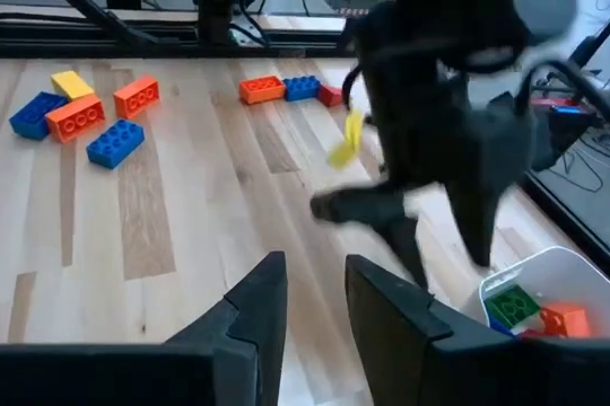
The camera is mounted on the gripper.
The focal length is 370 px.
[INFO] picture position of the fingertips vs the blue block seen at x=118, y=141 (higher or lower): lower
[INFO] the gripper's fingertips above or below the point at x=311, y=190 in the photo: below
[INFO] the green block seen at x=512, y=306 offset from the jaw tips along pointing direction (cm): 20
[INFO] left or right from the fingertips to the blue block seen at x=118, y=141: left
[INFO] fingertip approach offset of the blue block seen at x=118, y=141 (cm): 33
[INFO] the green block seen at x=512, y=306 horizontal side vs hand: right
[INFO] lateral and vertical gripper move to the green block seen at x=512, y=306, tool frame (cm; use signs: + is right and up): [21, -16]
